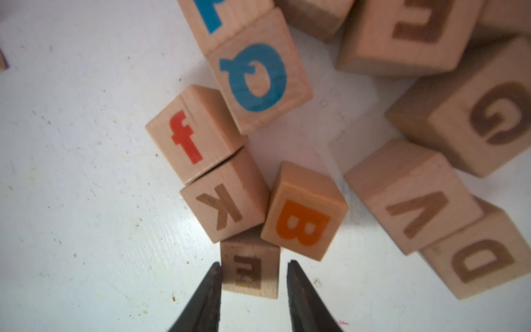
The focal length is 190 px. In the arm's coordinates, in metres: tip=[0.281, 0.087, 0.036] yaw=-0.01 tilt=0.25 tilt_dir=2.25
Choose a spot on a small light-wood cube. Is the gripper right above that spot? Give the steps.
Small light-wood cube: pixel (406, 182)
Where the gripper would land: (258, 271)
Error right in the image ≈ 0.056 m
Error up in the image ≈ 0.051 m
Image right, in the arm's axes = (cos(yaw), sin(yaw)) = (cos(-0.01), sin(-0.01)) = (1.000, -0.010)
Image up, in the arm's axes = (-sin(yaw), cos(yaw)) = (0.010, 1.000)
Move = error right × image right + error up × image up = 0.056 × (1.000, -0.010) + 0.051 × (0.010, 1.000) = (0.057, 0.050) m
Goal = tip + move = (0.281, 0.087) + (0.057, 0.050) = (0.338, 0.137) m
Distance to move = √(0.057² + 0.050²) = 0.076 m
Lined up (within 0.02 m)? 0.076 ≥ 0.02, so no
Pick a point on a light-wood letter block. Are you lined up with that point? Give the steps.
Light-wood letter block: pixel (255, 64)
Where the gripper would land: (258, 271)
Error right in the image ≈ -0.001 m
Error up in the image ≈ 0.090 m
Image right, in the arm's axes = (cos(yaw), sin(yaw)) = (cos(-0.01), sin(-0.01)) = (1.000, -0.010)
Image up, in the arm's axes = (-sin(yaw), cos(yaw)) = (0.010, 1.000)
Move = error right × image right + error up × image up = -0.001 × (1.000, -0.010) + 0.090 × (0.010, 1.000) = (0.000, 0.090) m
Goal = tip + move = (0.281, 0.087) + (0.000, 0.090) = (0.281, 0.177) m
Distance to move = √(0.000² + 0.090²) = 0.090 m
Lined up (within 0.02 m)? 0.090 ≥ 0.02, so no
